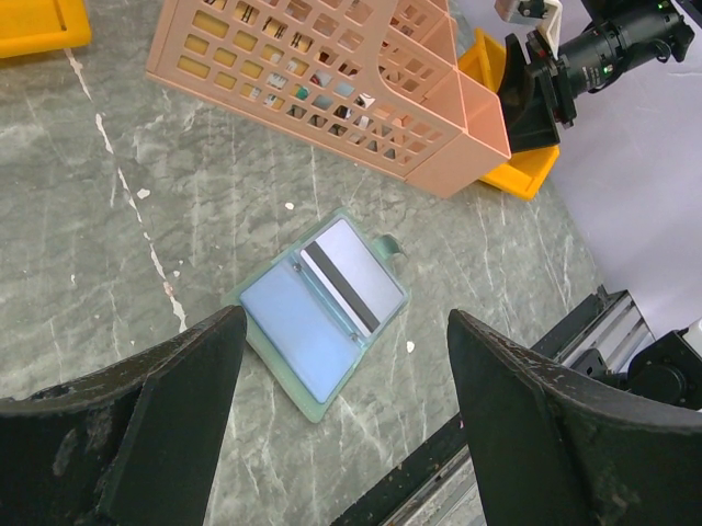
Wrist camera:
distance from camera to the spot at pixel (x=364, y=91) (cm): 34
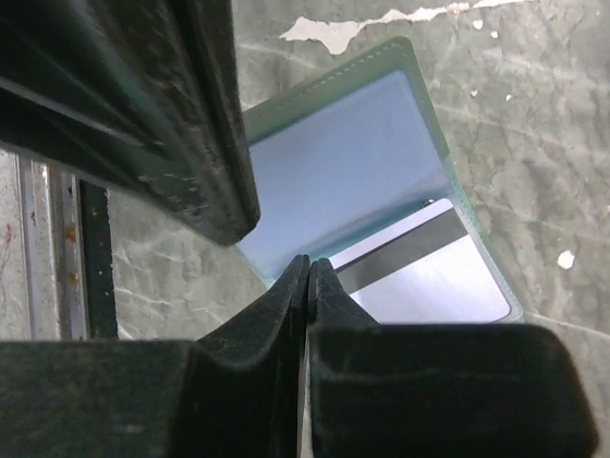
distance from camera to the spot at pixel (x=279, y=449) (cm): 7
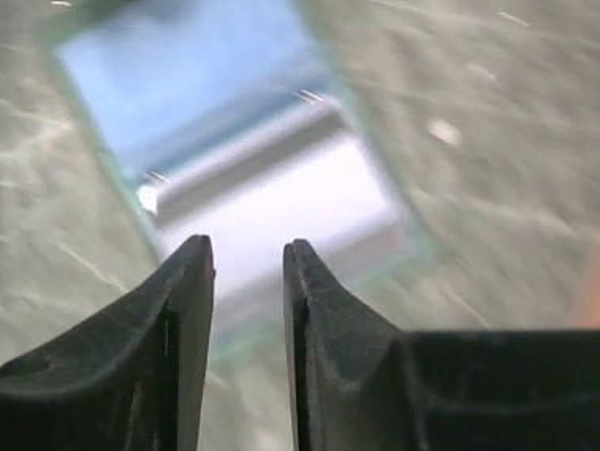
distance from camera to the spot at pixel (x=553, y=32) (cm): 25
